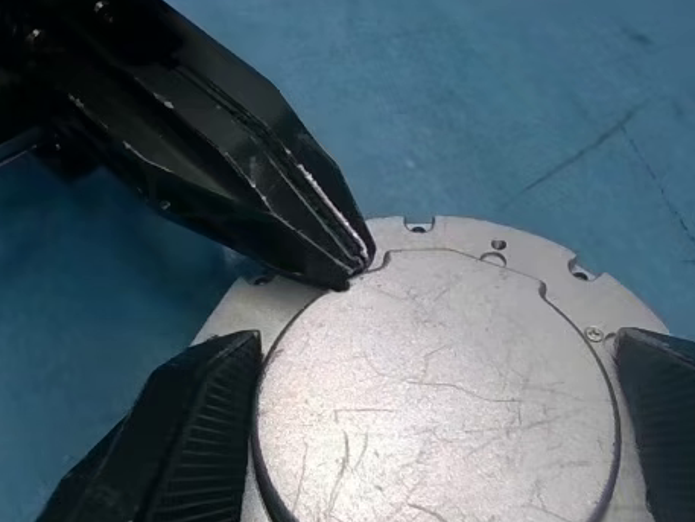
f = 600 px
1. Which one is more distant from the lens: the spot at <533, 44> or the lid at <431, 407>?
the spot at <533, 44>
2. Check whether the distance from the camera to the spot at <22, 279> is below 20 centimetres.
yes
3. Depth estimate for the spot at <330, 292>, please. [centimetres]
10.7 centimetres
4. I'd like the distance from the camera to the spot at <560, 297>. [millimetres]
108 millimetres
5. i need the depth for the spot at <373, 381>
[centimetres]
9.4 centimetres
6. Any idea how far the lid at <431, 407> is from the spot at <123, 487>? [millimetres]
46 millimetres
